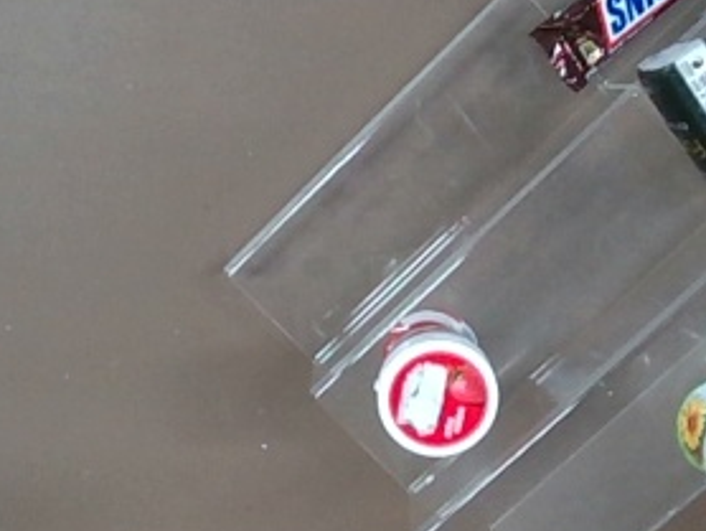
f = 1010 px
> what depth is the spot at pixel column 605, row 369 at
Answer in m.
I'd estimate 0.590 m.
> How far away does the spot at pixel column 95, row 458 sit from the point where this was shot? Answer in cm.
About 62.3 cm.
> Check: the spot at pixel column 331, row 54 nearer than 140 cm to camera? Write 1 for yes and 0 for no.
1
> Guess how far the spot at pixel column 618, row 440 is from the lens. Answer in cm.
Roughly 53.6 cm from the viewpoint.
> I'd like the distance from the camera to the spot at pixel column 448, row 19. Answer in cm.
Looks like 57.7 cm.
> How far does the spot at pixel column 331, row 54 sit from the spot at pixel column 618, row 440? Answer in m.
approx 0.268 m
